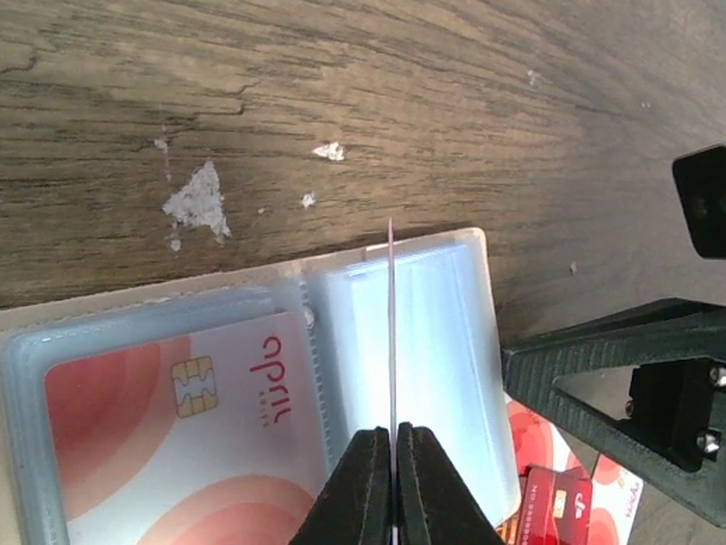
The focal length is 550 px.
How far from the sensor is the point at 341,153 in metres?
0.16

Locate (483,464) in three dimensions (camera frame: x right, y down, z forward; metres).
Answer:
(0.040, 0.063, 0.181)

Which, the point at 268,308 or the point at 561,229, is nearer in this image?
the point at 268,308

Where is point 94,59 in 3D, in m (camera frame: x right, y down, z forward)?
(-0.056, -0.044, 0.115)

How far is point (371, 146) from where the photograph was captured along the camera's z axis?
0.17 meters

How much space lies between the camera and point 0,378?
10.1 centimetres

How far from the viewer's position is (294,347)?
5.20 inches

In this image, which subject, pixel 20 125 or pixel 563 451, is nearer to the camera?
pixel 20 125

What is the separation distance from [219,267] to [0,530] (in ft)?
0.21

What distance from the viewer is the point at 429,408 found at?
0.17m

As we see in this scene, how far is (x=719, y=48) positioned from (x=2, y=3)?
47.4cm

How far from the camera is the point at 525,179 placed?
8.70 inches

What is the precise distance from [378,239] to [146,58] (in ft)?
0.26

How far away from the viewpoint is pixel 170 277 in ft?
0.41

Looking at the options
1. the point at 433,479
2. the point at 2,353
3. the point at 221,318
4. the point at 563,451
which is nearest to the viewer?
the point at 433,479

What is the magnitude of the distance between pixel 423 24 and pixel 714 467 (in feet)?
0.55

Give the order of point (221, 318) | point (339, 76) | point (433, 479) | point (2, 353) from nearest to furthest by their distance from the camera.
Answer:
point (433, 479) → point (2, 353) → point (221, 318) → point (339, 76)

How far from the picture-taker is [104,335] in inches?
4.25

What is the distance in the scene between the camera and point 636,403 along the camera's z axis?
7.96 inches

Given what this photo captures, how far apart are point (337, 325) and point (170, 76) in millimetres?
72

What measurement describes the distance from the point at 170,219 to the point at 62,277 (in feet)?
0.08

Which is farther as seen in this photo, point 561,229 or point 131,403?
point 561,229

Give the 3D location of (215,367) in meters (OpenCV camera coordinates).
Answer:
(-0.031, 0.020, 0.119)
